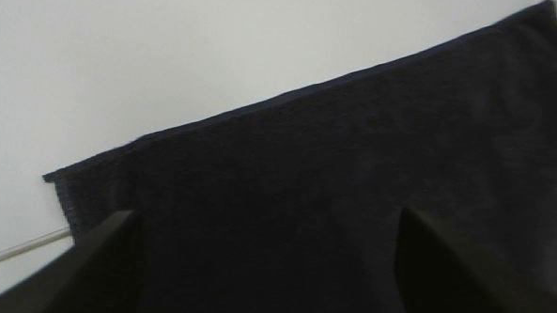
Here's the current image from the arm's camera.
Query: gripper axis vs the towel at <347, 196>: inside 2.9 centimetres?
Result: no
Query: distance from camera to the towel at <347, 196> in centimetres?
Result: 24 centimetres
